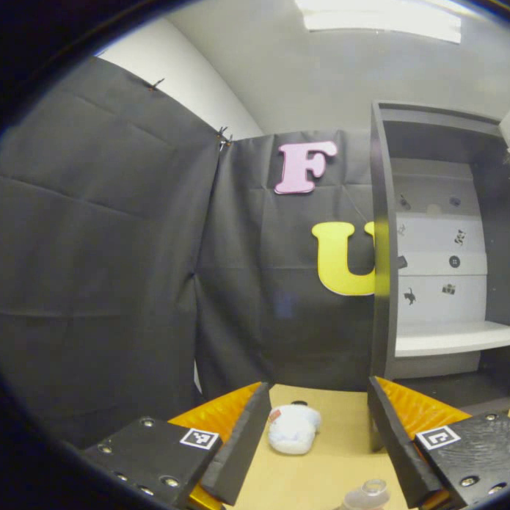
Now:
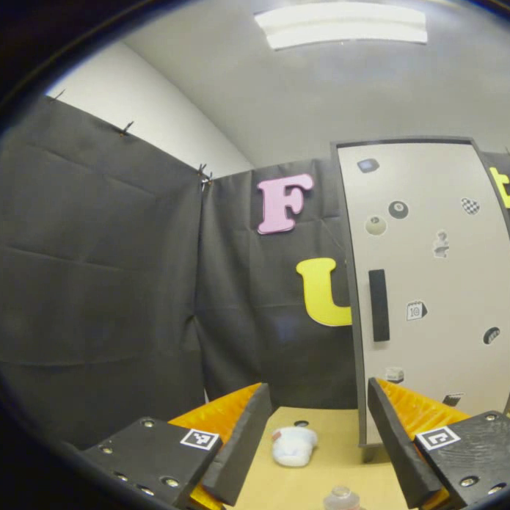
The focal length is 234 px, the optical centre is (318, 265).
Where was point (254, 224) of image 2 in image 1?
[271, 184]
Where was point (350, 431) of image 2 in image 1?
[357, 415]
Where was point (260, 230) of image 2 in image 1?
[277, 189]
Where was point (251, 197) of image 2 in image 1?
[271, 158]
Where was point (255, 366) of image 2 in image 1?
[255, 334]
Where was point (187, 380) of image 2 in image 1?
[177, 345]
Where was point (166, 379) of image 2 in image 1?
[156, 341]
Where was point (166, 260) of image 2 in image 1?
[174, 212]
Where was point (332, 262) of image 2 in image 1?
[350, 227]
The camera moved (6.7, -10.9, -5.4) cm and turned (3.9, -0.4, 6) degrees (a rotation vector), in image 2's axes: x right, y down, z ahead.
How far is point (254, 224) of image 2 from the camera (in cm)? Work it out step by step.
In image 1: (271, 184)
Lens distortion: too large to triangulate
Estimated depth ≈ 114.8 cm
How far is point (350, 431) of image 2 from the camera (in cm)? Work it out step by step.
In image 1: (357, 415)
Lens distortion: too large to triangulate
Estimated depth ≈ 67.4 cm
